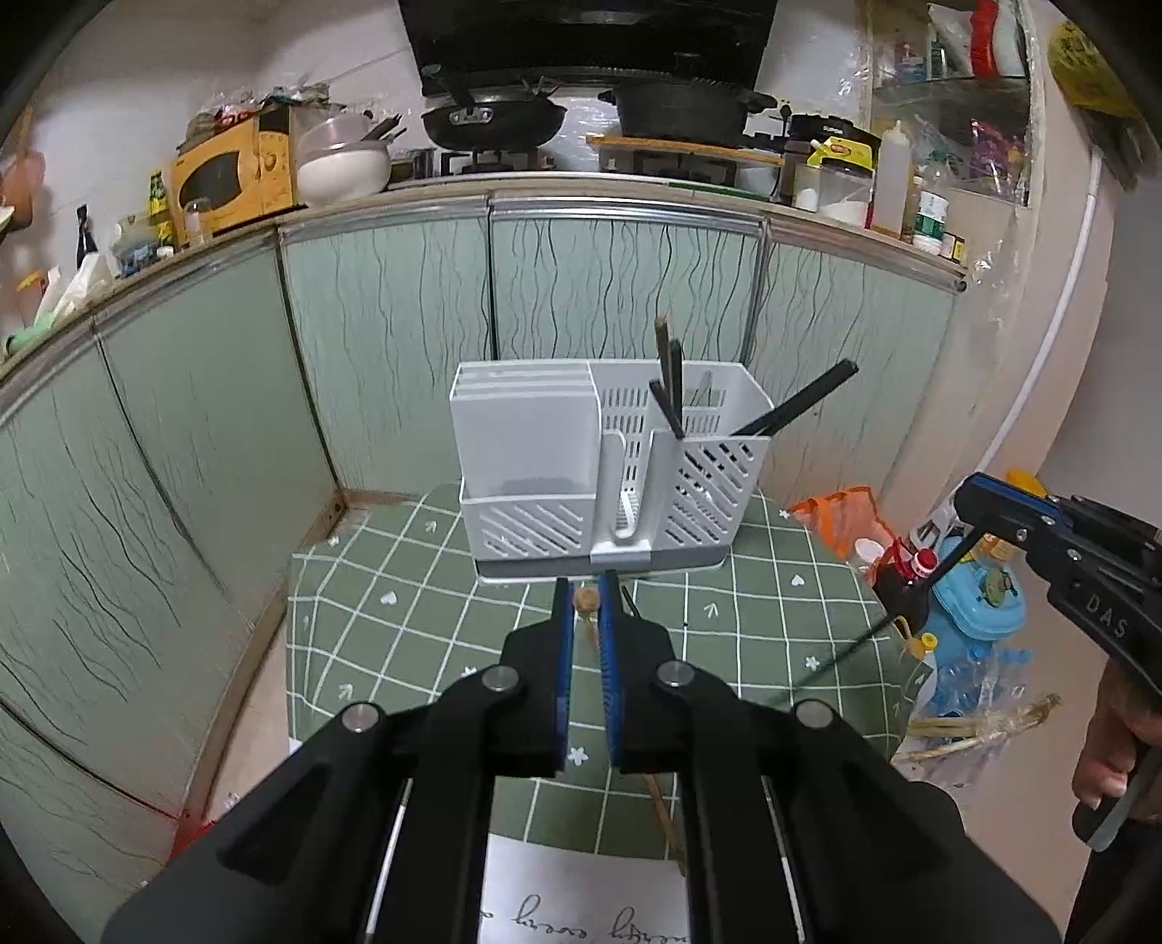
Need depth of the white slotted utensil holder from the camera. Measured from the camera, the white slotted utensil holder is 0.342 metres away.
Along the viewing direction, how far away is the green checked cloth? The depth of the green checked cloth is 0.365 metres.
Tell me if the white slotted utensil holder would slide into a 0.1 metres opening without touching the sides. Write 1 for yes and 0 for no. 0
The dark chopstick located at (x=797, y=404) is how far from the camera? By my estimate, the dark chopstick located at (x=797, y=404) is 0.287 metres from the camera.
